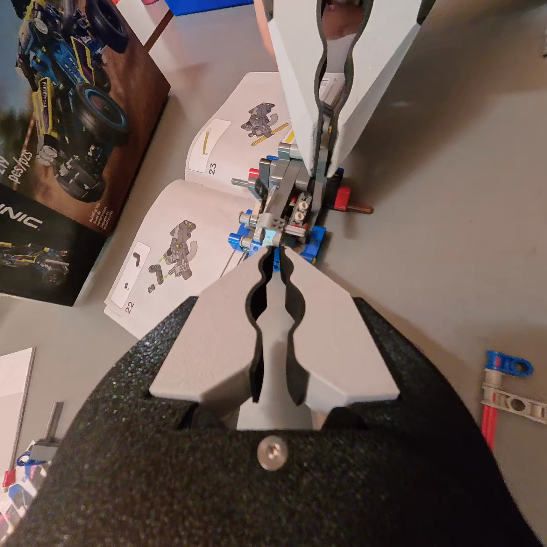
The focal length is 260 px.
Input: Which one is less deep in the scene, the surface at x=395, y=156 or the surface at x=226, y=95? Reply in plain English.
Output: The closer one is the surface at x=395, y=156.
Input: Is the surface at x=17, y=235 set back farther from the camera than the surface at x=463, y=264? (Y/N)
Output: Y
Input: Which one is farther, camera-wise: the surface at x=245, y=70 or the surface at x=78, y=96? Reply in plain English.
Output: The surface at x=245, y=70 sits farther back.
Input: What distance separates the surface at x=174, y=188 from the camera? No need to be exact. Reply in plain English.
Output: It's 22 centimetres away.
